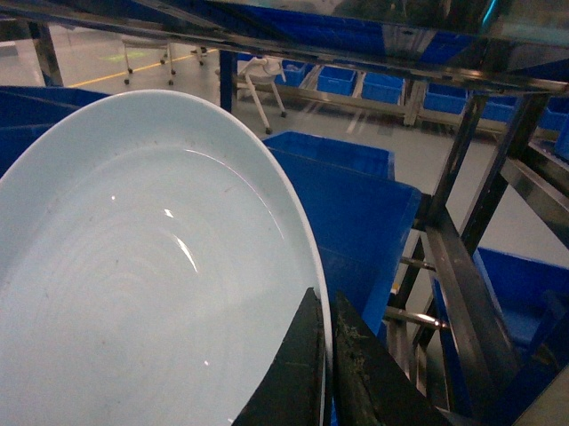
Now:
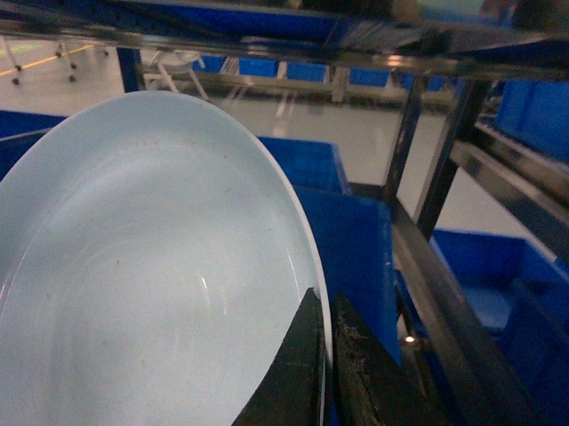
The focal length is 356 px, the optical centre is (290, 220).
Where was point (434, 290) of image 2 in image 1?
[461, 282]
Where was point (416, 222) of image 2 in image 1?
[461, 233]
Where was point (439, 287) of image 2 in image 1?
[466, 280]
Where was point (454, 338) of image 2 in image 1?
[469, 319]
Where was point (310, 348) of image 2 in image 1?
on the gripper
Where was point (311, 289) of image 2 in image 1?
on the gripper
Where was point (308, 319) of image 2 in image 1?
on the gripper
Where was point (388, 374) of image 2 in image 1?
on the gripper
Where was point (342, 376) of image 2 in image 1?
on the gripper
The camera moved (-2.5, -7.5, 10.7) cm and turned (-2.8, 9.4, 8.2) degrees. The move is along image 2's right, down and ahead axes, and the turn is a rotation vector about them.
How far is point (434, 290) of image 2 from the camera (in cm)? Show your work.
In image 1: (461, 282)
Lens distortion: small
Without the rotation = (461, 282) rotated by (2.8, -9.4, -8.2) degrees = (399, 242)
Parallax in y = 242 − 290 = -48 px
Pixels from centre = 242 − 220 = 22 px
Depth = (focal length × move down − pixels from centre × move ahead) ÷ parallax = (356 × (-7.5) − 22 × 10.7) ÷ (-48) = (-2670 − 235.4) ÷ (-48) = -2905.4 ÷ (-48) = 60.5 cm
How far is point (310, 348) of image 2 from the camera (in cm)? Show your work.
In image 1: it moves with the camera, so can't triangulate
Depth by eye ≈ 7.5 cm
